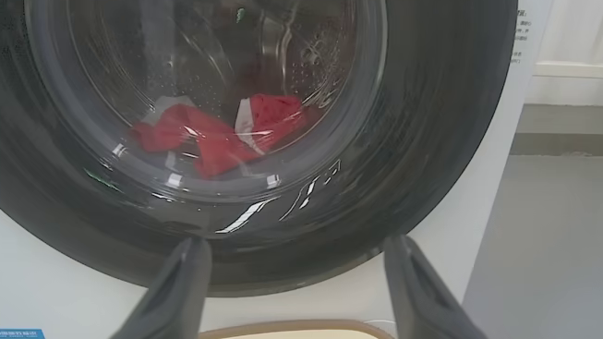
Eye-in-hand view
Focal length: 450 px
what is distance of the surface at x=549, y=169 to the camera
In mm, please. Roughly 1331 millimetres
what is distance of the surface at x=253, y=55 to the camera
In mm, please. Roughly 490 millimetres
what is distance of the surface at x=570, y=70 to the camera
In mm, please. Roughly 1458 millimetres
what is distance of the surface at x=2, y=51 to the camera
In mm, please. Roughly 377 millimetres
